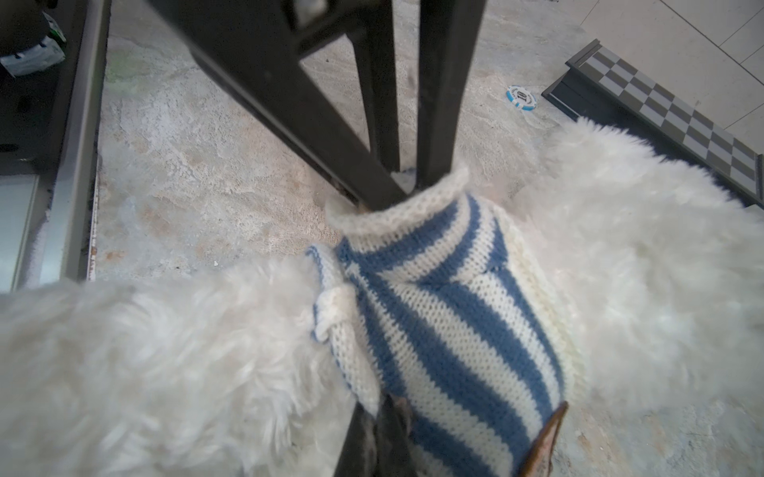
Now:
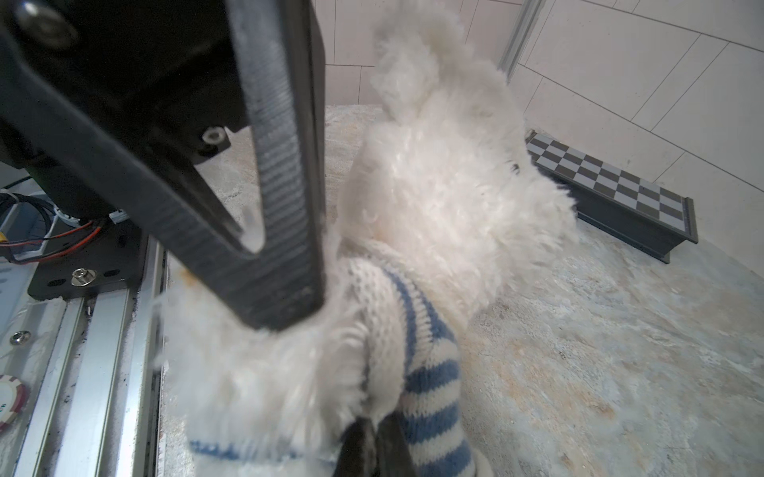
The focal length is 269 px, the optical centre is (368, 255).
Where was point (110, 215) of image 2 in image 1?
[3, 60]
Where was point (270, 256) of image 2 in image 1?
moved
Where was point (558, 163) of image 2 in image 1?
[623, 89]
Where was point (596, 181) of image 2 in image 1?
[665, 119]
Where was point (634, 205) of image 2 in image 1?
[704, 155]
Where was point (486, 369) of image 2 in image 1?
hidden
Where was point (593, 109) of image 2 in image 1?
[677, 23]
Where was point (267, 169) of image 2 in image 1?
moved
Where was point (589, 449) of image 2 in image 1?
[606, 427]
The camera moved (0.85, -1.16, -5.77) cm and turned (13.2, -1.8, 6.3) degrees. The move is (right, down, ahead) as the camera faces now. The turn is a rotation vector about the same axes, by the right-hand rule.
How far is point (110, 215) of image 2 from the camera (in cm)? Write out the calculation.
In image 1: (3, 60)
Lens distortion: small, but non-square pixels can throw off triangulation
Depth by eye ≈ 25.5 cm
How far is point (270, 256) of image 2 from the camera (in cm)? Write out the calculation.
In image 1: it moved, so can't triangulate
Depth by eye ≈ 5.5 cm
